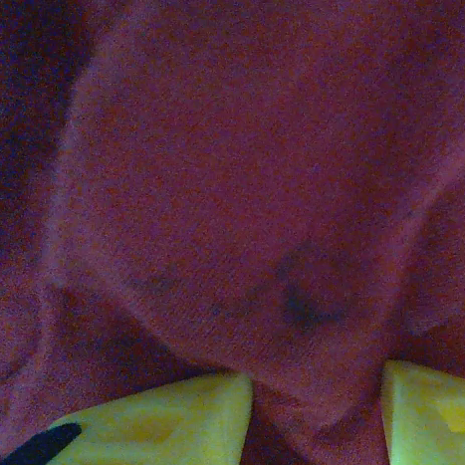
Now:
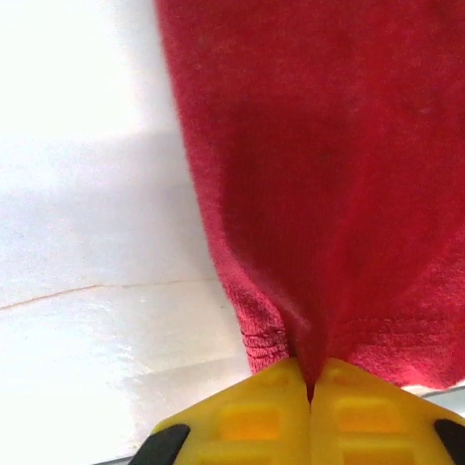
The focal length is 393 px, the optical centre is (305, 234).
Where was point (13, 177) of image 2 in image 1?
out of view
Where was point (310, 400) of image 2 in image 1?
on the gripper
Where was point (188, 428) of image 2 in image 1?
on the gripper
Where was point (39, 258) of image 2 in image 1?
out of view
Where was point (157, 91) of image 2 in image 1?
out of view
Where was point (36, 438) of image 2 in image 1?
out of view
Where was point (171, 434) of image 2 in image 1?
on the gripper
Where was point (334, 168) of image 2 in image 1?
out of view
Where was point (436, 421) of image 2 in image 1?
on the gripper
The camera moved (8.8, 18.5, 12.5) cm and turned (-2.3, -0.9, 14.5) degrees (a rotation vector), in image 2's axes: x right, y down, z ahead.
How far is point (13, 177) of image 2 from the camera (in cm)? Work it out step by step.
Same point in image 1: out of view, so can't triangulate
Depth: about 6.5 cm
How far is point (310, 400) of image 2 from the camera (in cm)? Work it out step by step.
Same point in image 1: it moves with the camera, so can't triangulate
Depth: about 7.1 cm
